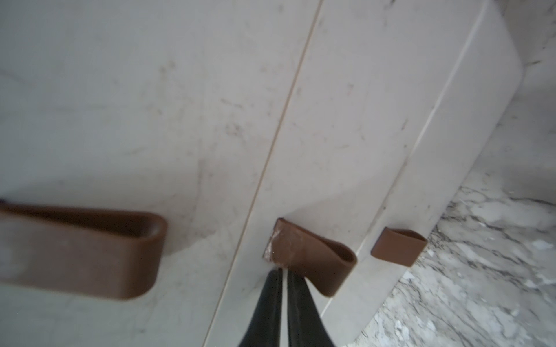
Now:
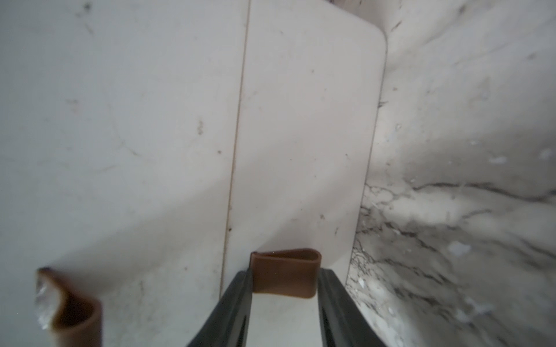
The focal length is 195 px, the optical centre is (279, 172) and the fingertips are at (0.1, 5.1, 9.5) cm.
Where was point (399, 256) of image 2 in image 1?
[479, 241]
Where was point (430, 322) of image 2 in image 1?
[498, 285]
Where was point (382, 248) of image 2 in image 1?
[463, 233]
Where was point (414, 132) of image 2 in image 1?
[525, 157]
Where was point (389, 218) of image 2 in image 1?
[477, 214]
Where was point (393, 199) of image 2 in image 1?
[485, 201]
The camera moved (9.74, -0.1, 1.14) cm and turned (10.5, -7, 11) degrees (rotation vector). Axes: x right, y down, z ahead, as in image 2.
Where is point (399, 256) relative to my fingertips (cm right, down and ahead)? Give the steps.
Same point in image 1: (479, 241)
Lens distortion: small
Without the rotation = (479, 241) rotated by (-10.5, 7, -11) degrees = (571, 246)
Shift in x = 571 - 399 = 172 px
Pixels from centre = 571 - 279 = 292 px
Depth = (focal length * move right - pixels from centre * move ahead) / shift = (195 * 9.74 - 292 * 1.14) / 172 = (1899.3 - 332.88) / 172 = 1566.42 / 172 = 9.1 cm
Right of the camera: about 5.6 cm
Down from the camera: about 3.7 cm
Offset = (right, down, depth) - fingertips = (5.6, 3.7, 9.1) - (0.1, 5.1, 9.5) = (5.5, -1.4, -0.4) cm
Between the fingers? no
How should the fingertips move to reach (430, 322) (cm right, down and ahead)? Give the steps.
Same point in image 1: (498, 285)
Lens distortion: small
Without the rotation = (498, 285) rotated by (-10.5, 7, -11) degrees = (627, 303)
Shift in x = 627 - 430 = 197 px
Pixels from centre = 627 - 279 = 348 px
Depth = (focal length * move right - pixels from centre * move ahead) / shift = (195 * 9.74 - 348 * 1.14) / 197 = (1899.3 - 396.72) / 197 = 1502.58 / 197 = 7.6 cm
Right of the camera: about 5.9 cm
Down from the camera: about 5.5 cm
Offset = (right, down, depth) - fingertips = (5.9, 5.5, 7.6) - (0.1, 5.1, 9.5) = (5.8, 0.4, -1.9) cm
Between the fingers? no
